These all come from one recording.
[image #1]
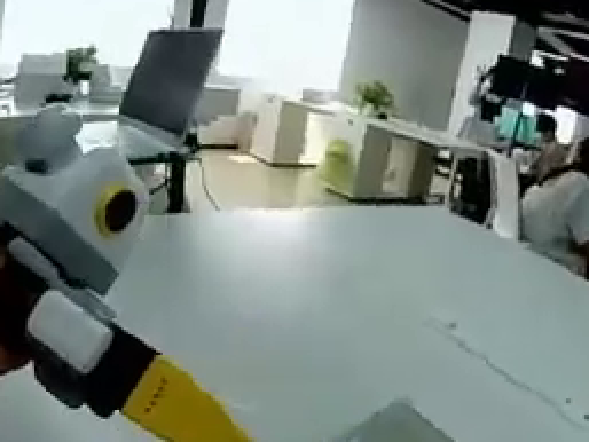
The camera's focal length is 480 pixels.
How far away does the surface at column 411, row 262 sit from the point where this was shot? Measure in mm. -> Around 879mm.
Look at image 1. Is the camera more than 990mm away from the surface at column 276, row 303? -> No.
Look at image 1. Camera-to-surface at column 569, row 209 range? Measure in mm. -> Around 1876mm.
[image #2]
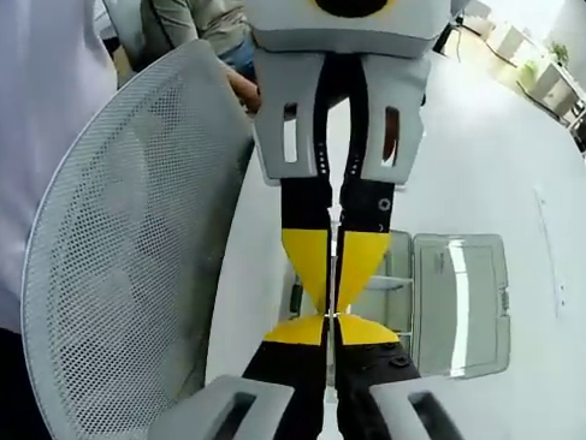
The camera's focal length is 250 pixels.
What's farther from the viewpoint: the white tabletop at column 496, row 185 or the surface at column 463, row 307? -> The white tabletop at column 496, row 185.
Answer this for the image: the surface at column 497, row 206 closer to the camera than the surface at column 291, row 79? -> No.
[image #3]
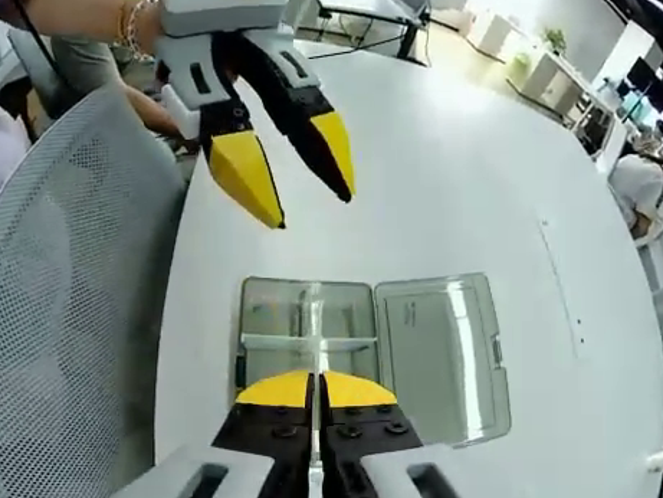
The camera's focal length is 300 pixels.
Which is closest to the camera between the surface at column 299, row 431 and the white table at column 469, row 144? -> The surface at column 299, row 431.
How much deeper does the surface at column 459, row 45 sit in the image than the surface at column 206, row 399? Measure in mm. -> Around 3087mm.
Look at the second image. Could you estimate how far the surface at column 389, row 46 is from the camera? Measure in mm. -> Around 81mm.
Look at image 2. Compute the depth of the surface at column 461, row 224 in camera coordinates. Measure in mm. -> Around 316mm.
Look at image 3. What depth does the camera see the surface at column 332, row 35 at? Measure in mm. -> Around 2318mm.
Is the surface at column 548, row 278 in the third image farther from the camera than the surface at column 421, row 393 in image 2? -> Yes.
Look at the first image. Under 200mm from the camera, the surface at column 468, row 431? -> No.
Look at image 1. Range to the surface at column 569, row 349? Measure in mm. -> Around 648mm.
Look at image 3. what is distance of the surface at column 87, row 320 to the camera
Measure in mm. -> Around 193mm.
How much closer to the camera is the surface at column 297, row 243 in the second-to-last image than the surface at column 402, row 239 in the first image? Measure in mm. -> 901mm.
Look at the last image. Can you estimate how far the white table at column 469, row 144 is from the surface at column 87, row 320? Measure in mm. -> Around 650mm.
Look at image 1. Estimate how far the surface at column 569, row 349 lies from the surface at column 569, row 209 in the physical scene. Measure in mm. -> Around 1472mm.
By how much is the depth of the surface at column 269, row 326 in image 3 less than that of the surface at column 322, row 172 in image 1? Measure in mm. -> 4361mm.
